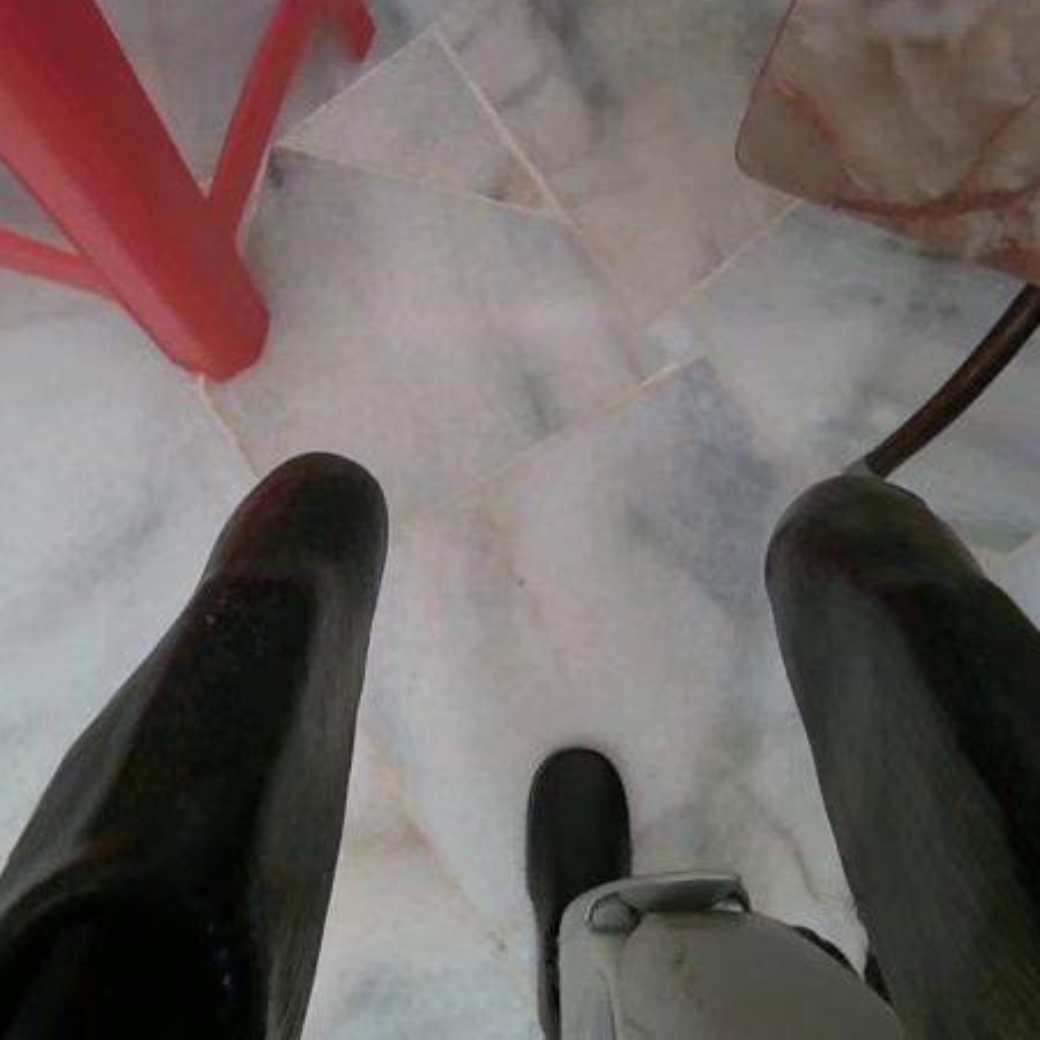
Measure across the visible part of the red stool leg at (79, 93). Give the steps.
Real size ~ 7.9 cm
Edges: (5, 160), (124, 54)
Size in the image = sqrt((124 - 5)**2 + (160 - 54)**2) = 159 px
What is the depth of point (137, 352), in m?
0.704
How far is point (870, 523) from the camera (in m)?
0.088
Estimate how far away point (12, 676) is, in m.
0.656
